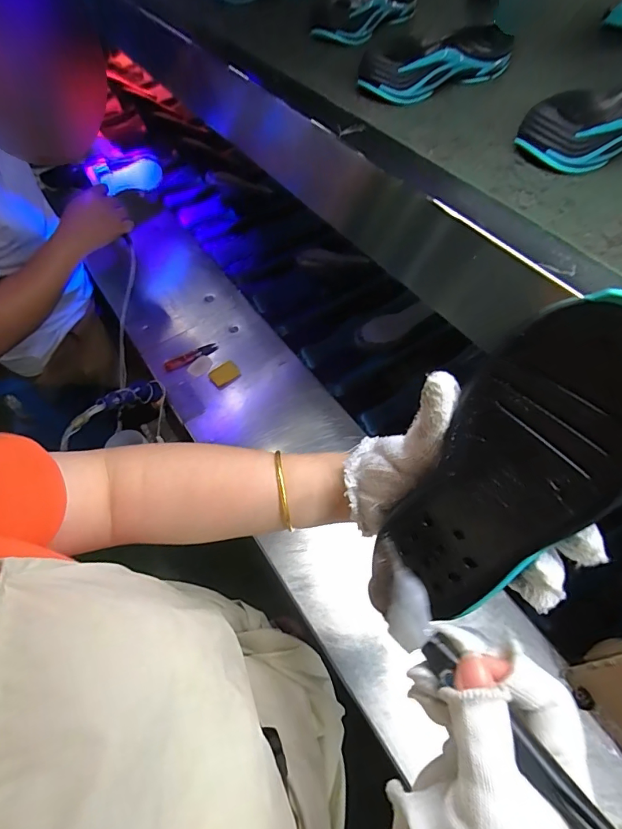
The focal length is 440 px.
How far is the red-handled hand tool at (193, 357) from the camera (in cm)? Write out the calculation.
Edge pixels: (164, 369), (218, 347)
True size parallel to the image plane ≈ 10.9 cm
Size in the image = √((218 − 164)² + (369 − 347)²) = 58 px
Distance from the camera = focal length × true size ÷ size in the image = 440 × 10.9 ÷ 58 = 82.7 cm
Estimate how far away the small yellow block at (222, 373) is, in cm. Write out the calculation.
Edge pixels: (211, 382), (237, 366)
True size parallel to the image plane ≈ 5.6 cm
Size in the image = √((237 − 211)² + (382 − 366)²) = 31 px
Distance from the camera = focal length × true size ÷ size in the image = 440 × 5.6 ÷ 31 = 79.5 cm
